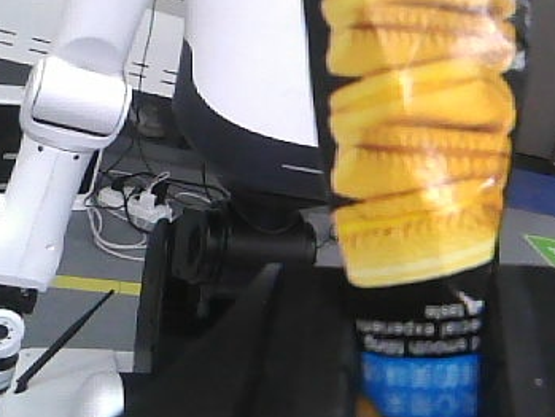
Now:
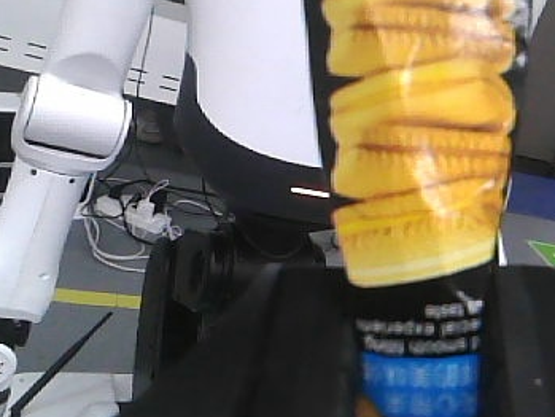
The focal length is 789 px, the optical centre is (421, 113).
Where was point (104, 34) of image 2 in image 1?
[105, 20]
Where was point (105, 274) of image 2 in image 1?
[107, 262]
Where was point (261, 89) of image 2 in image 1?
[253, 72]
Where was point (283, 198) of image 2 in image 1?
[276, 173]
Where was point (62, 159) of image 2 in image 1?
[67, 137]
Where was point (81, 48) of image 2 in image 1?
[84, 33]
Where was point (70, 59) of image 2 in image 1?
[74, 43]
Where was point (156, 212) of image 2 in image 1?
[158, 203]
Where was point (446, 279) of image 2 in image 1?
moved
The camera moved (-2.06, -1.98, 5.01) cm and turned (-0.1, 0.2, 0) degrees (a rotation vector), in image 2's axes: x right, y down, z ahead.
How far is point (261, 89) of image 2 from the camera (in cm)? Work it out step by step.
Same point in image 1: (253, 72)
Lens distortion: small
Corrected for the turn = (253, 72) rotated by (0.1, -0.2, 0) degrees = (250, 71)
Parallax in y = 71 - 89 = -18 px
Pixels from centre = 71 - 113 = -42 px
Depth = (focal length · move down - pixels from centre · move ahead) / parallax = (789 · (-1.98) - (-42) · 5.01) / (-18) = (-1562.22 - (-210.42)) / (-18) = -1351.8 / (-18) = 75.1 cm
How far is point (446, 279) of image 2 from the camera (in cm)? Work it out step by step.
Same point in image 1: it moved, so can't triangulate
Depth by eye ≈ 9.1 cm
